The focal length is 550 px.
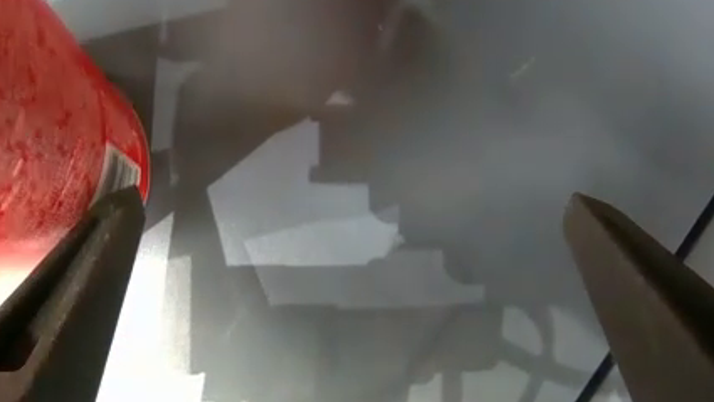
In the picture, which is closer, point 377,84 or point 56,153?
point 56,153

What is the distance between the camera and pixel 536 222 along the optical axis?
19.8 cm

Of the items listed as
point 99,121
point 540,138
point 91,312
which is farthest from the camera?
point 540,138

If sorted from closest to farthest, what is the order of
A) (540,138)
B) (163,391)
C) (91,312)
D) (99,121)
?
(91,312), (99,121), (163,391), (540,138)

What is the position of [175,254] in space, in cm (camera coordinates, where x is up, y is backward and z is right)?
(-1.7, -17.1, -5.8)

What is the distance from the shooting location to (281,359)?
0.17 metres

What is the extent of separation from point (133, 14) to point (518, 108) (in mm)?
138

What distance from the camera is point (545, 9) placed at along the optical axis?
215mm

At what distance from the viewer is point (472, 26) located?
0.681 ft

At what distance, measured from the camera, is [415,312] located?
184 mm

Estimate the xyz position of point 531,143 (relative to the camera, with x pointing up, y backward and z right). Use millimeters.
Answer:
(20, -204, 62)

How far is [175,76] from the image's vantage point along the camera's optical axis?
0.18 metres

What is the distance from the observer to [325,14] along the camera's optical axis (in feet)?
0.65

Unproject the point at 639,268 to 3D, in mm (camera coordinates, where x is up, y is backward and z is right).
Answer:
(-12, -98, 49)

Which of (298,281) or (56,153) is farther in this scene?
(298,281)

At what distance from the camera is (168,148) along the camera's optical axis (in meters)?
0.18

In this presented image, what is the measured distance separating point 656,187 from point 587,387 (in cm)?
7.8

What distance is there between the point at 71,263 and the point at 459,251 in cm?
13.0

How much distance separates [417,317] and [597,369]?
0.07m

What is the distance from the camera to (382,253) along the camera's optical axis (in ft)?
0.61

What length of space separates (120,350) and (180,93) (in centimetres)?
8.5

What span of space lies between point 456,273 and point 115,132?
0.384ft

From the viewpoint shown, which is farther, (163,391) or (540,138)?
(540,138)
